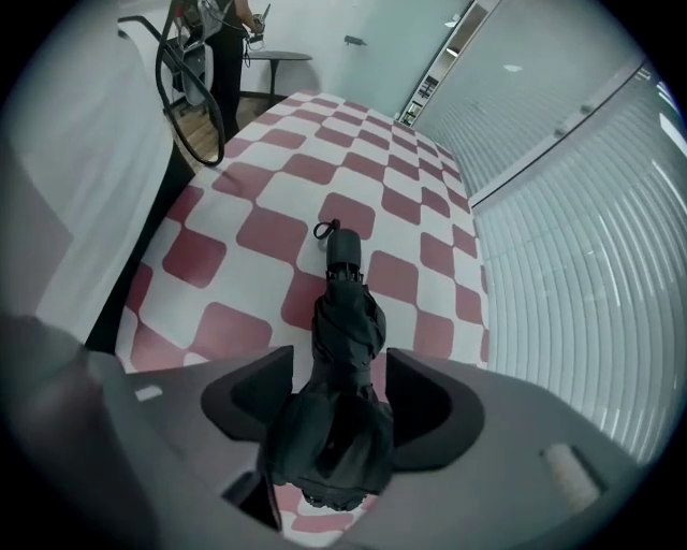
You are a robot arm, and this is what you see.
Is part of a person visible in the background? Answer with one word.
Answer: Yes
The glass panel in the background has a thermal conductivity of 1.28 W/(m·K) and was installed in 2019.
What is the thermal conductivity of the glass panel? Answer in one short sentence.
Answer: The glass panel's thermal conductivity is 1.28 W/(m·K).
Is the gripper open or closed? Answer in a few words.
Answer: Open, with fingers apart
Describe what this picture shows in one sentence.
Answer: A gripper's black fingers are on either side of a folded black umbrella lying on a red and white checkered surface, beside a wall with glass and blinds.
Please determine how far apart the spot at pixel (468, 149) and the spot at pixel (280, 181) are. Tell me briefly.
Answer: Roughly 67.2 cm.
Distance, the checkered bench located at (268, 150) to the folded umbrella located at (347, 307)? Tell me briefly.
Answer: ~32.0 cm
